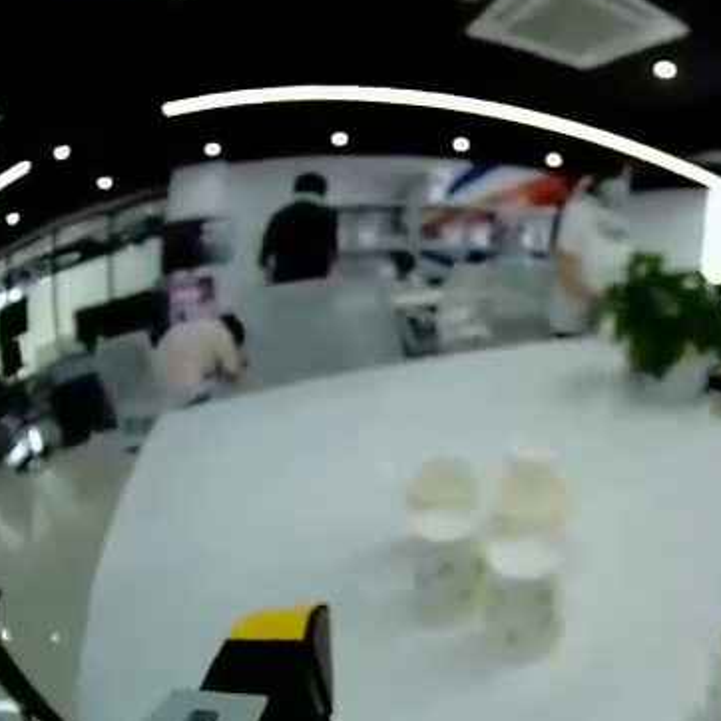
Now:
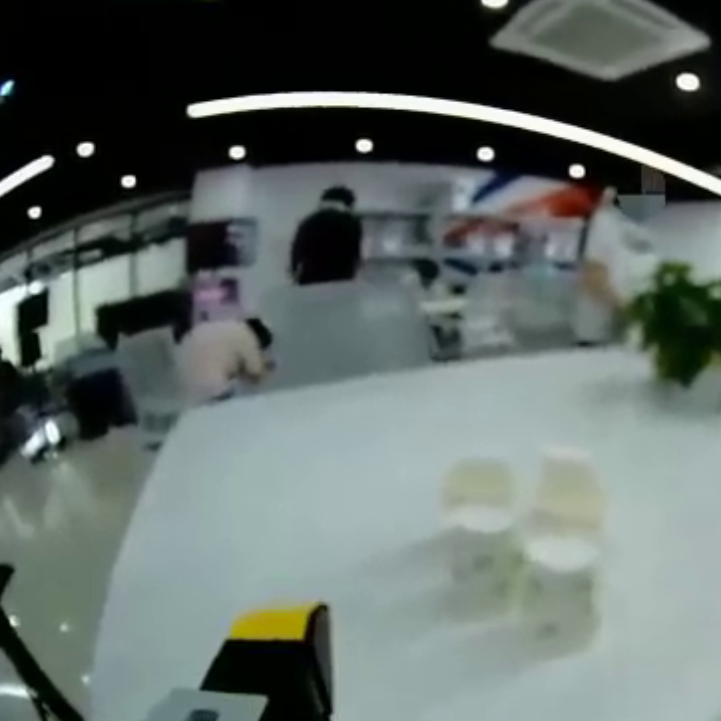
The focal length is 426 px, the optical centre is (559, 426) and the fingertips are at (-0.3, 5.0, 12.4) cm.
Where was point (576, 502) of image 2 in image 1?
[540, 505]
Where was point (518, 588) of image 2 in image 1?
[480, 596]
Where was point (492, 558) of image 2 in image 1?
[452, 566]
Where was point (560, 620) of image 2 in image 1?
[521, 629]
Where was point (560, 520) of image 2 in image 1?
[523, 525]
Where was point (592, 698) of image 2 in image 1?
[556, 706]
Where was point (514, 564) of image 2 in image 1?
[476, 571]
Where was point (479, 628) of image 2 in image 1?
[447, 634]
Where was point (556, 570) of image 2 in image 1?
[515, 578]
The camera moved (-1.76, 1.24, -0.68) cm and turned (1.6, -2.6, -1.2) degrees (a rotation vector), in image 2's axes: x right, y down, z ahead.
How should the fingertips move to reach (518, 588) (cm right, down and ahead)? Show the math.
Match in image 1: (480, 596)
Lens distortion: too large to triangulate
Estimated depth ≈ 35.0 cm
Right of the camera ≈ -3.6 cm
Down from the camera ≈ 14.1 cm
From the fingertips = (right, down, depth) − fingertips = (-3.6, 14.1, 35.0) − (-0.3, 5.0, 12.4) = (-3.3, 9.1, 22.6) cm
Would the fingertips close on that exact spot? no
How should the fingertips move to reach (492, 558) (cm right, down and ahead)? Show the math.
Match in image 1: (452, 566)
Lens distortion: too large to triangulate
Estimated depth ≈ 31.4 cm
Right of the camera ≈ -5.2 cm
Down from the camera ≈ 10.2 cm
From the fingertips = (right, down, depth) − fingertips = (-5.2, 10.2, 31.4) − (-0.3, 5.0, 12.4) = (-4.9, 5.2, 19.0) cm
Would the fingertips close on that exact spot? no
